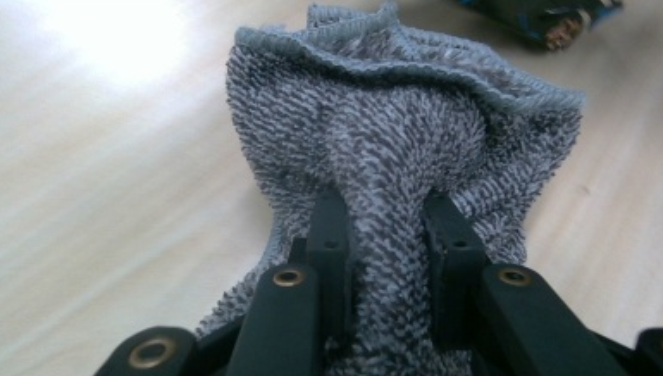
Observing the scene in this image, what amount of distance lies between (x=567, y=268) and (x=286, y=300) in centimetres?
12.9

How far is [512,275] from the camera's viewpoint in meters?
0.07

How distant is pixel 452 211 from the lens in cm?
8.5

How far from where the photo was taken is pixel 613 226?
0.502 feet

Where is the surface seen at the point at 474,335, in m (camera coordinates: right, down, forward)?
(0.028, 0.029, 0.072)

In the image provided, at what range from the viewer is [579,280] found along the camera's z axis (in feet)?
0.46

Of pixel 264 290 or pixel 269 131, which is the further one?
pixel 269 131

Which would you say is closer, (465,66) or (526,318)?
(526,318)

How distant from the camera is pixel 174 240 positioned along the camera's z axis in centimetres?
13.9

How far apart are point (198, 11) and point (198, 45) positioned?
0.03 m

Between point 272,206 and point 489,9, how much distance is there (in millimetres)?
157

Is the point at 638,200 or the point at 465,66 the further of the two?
the point at 638,200

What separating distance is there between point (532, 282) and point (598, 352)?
1.8cm

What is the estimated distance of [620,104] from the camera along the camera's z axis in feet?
0.63

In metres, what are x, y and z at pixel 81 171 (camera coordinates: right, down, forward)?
(-0.099, -0.006, 0.151)

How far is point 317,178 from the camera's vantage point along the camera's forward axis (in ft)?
0.34

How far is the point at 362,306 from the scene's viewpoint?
0.250ft

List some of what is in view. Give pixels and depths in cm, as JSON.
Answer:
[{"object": "nubby grey terry cloth", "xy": [402, 144], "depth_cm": 9.1}]
